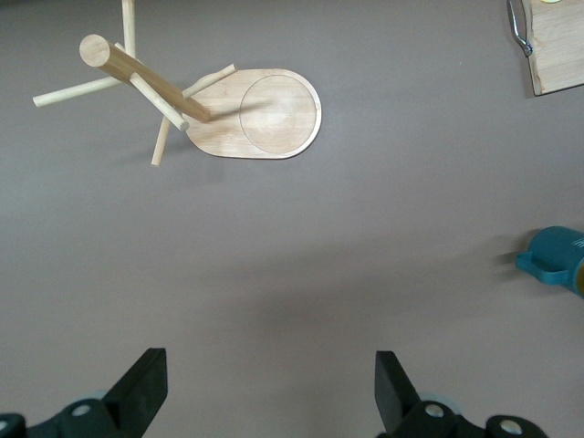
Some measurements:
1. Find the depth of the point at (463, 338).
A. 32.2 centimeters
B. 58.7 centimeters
B
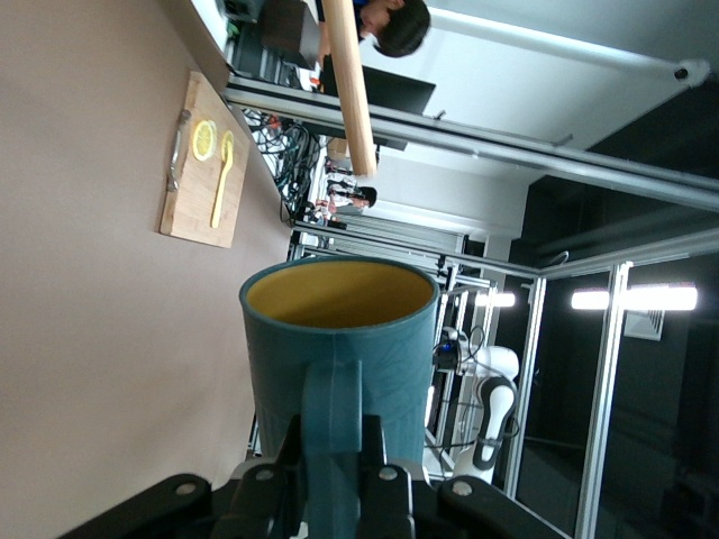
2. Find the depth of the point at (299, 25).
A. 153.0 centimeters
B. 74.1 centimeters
B
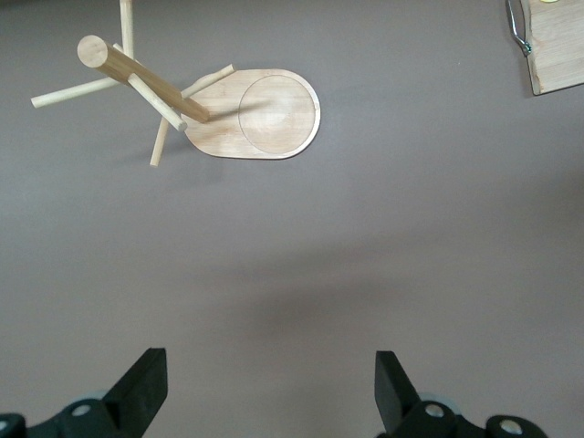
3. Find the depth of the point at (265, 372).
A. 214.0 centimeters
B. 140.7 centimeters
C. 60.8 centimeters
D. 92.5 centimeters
C
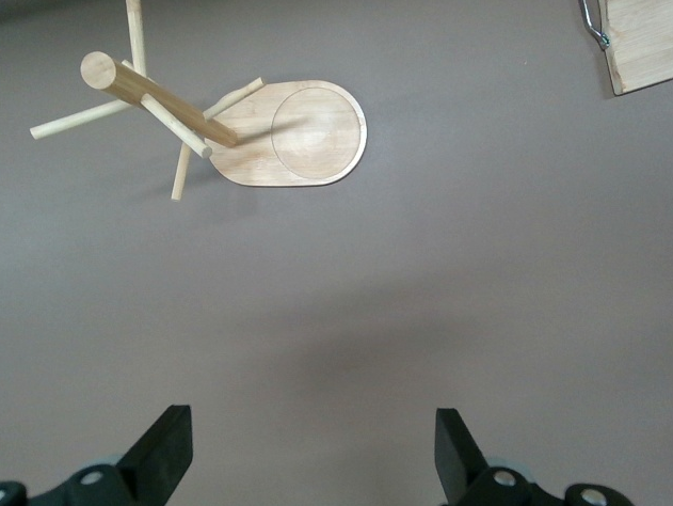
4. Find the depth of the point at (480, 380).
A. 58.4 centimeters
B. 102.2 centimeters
A
